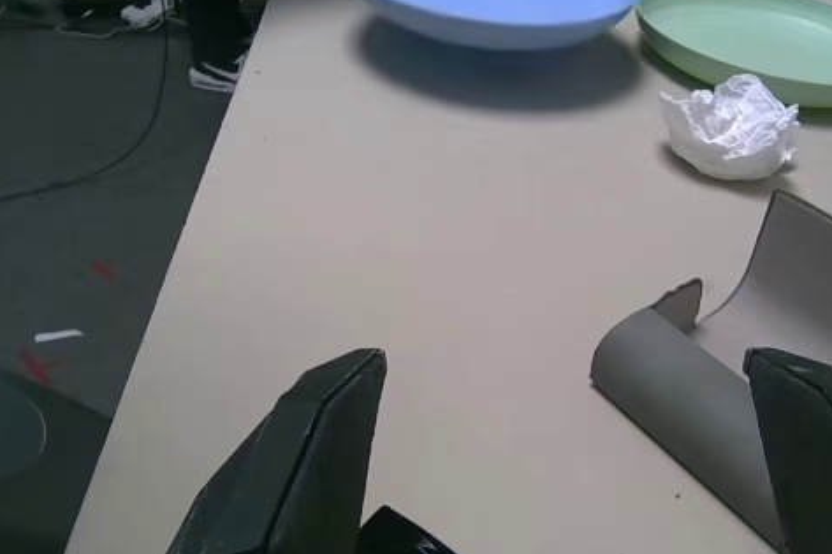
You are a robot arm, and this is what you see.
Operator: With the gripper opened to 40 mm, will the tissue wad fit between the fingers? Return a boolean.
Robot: false
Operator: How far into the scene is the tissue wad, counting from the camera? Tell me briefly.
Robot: In this image, the depth of the tissue wad is roughly 335 mm.
